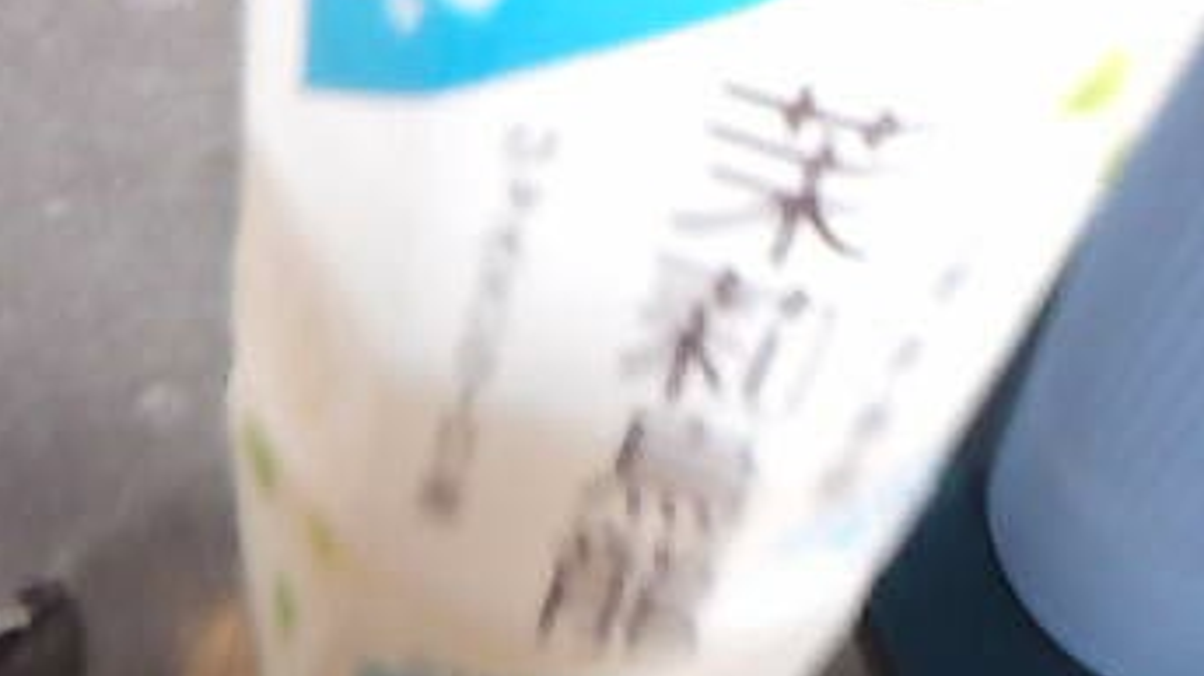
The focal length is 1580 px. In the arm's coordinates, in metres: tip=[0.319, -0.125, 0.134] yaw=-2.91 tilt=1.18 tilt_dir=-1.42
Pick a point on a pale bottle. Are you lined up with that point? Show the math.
Pale bottle: pixel (684, 274)
Where the gripper would land if lowered vertically: (687, 620)
Error right in the image ≈ -0.008 m
Error up in the image ≈ -0.001 m
Image right, in the arm's axes = (cos(yaw), sin(yaw)) = (cos(-2.91), sin(-2.91)) = (-0.973, -0.230)
Image up, in the arm's axes = (-sin(yaw), cos(yaw)) = (0.230, -0.973)
Move = error right × image right + error up × image up = -0.008 × (-0.973, -0.230) + (-0.001) × (0.230, -0.973) = (0.008, 0.003) m
Goal = tip + move = (0.319, -0.125) + (0.008, 0.003) = (0.327, -0.122) m
Length of the move = √(0.008² + 0.003²) = 0.009 m
Lined up (within 0.02 m)? 0.009 < 0.02, so yes
